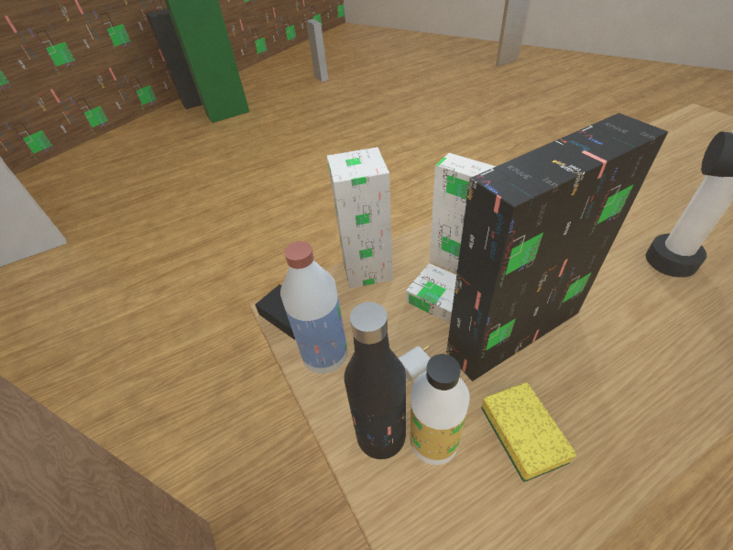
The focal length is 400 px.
Of the bottle at <376, 384> and the box at <433, 291>, the more remote from the camera is the box.
The scene depth at the sponge at <527, 432> is 45 cm.
Measured point to point, the sponge at <527, 432> and the box at <433, 291> are 23 cm apart.
The actual distance between the plug at <415, 362> and the bottle at <376, 384> is close to 18 cm.
Straight-line distance, pixel <349, 471> to pixel <191, 9>: 278 cm.
From pixel <411, 448> to pixel <444, 373> it is 17 cm.
